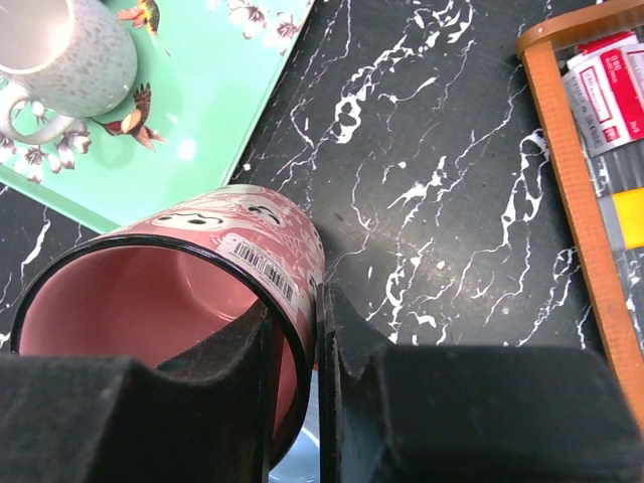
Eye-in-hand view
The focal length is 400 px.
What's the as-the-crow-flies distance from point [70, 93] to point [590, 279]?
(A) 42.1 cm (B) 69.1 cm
A
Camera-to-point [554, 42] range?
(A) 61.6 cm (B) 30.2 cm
B
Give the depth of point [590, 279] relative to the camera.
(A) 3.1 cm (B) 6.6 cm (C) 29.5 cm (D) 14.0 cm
C
